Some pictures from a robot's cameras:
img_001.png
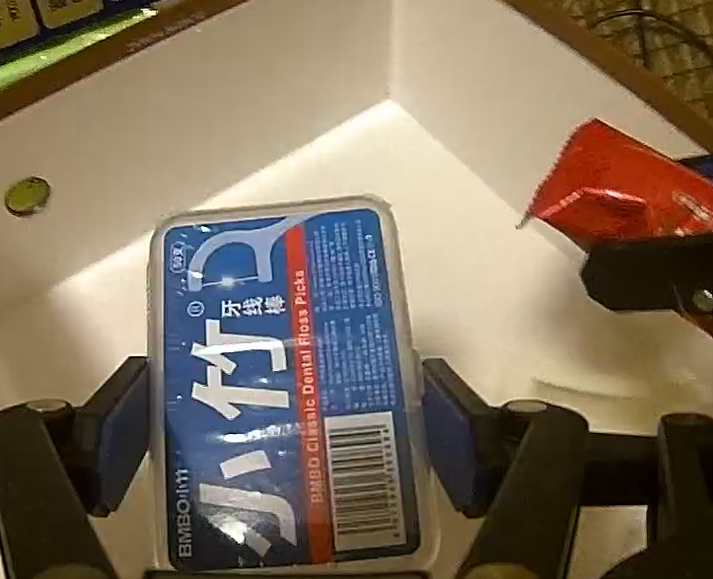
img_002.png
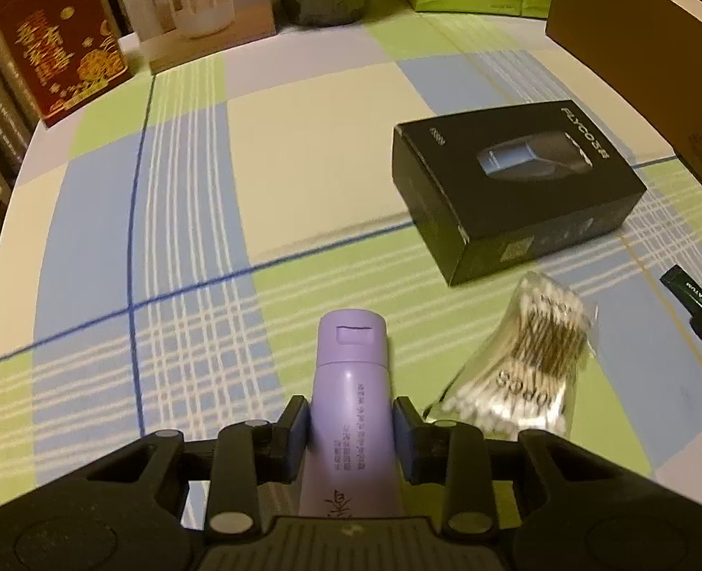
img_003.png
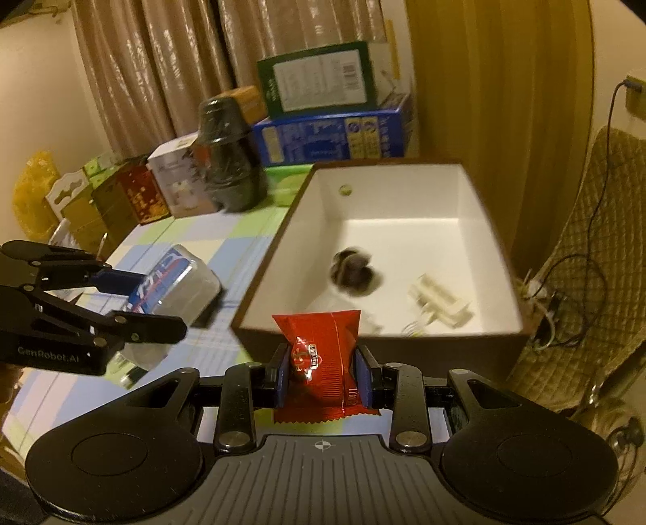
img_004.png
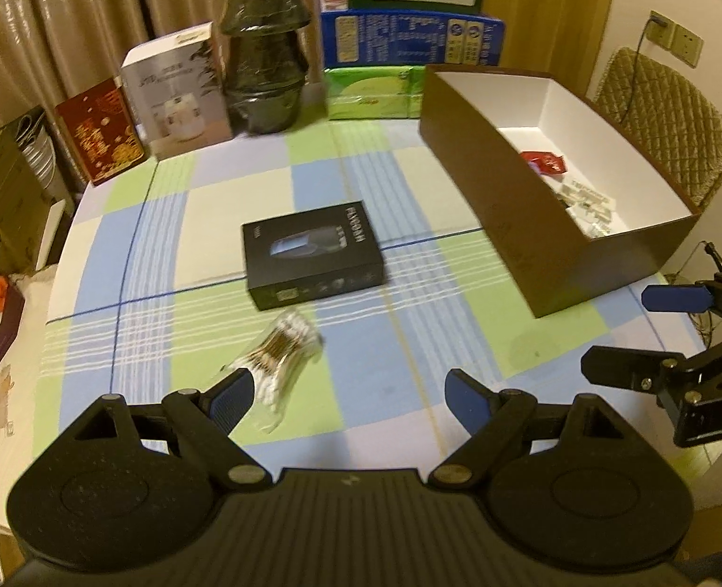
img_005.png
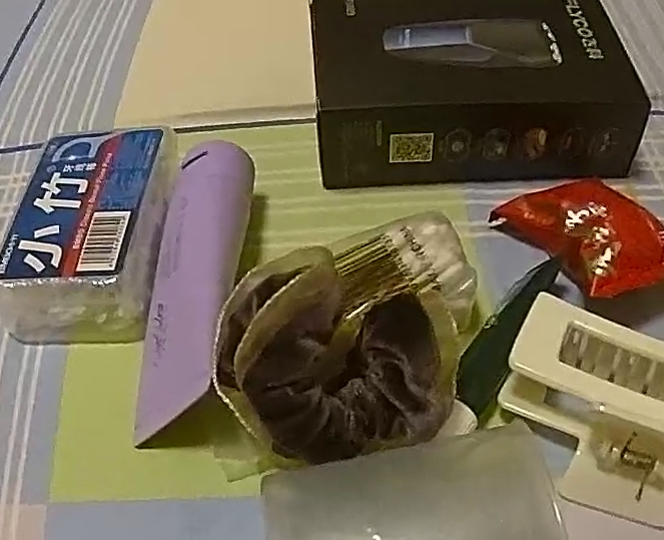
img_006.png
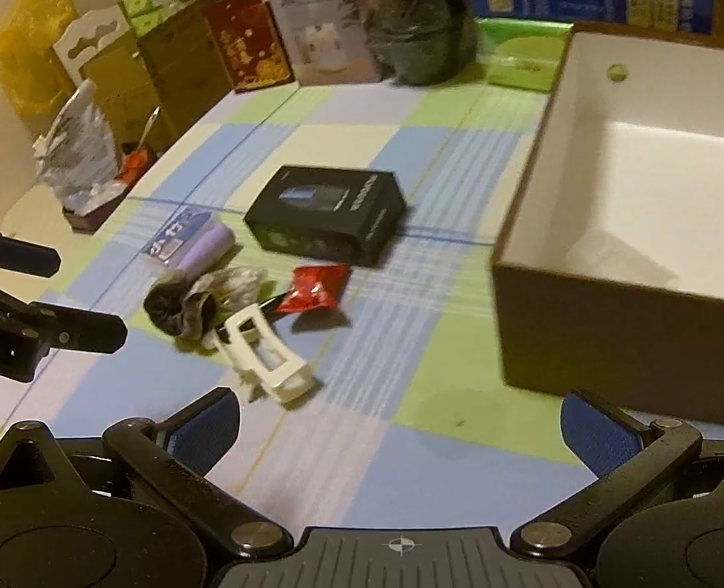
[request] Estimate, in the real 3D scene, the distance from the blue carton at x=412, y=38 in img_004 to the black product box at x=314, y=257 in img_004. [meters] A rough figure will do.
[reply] about 0.37 m
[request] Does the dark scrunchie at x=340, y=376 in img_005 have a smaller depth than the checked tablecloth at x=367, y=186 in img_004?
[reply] yes
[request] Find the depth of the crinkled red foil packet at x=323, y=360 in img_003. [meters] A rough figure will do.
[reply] about 0.13 m
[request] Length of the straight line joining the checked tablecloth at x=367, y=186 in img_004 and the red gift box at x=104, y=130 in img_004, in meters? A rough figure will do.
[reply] about 0.41 m
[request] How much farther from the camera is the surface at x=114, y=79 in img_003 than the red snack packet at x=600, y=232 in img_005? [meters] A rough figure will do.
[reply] 1.04 m
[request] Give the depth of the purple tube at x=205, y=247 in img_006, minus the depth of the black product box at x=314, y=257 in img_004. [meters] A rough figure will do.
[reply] 0.15 m
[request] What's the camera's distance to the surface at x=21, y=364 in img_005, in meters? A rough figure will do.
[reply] about 0.25 m
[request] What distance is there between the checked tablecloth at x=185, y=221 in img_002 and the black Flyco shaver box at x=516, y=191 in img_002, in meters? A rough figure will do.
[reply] about 0.19 m
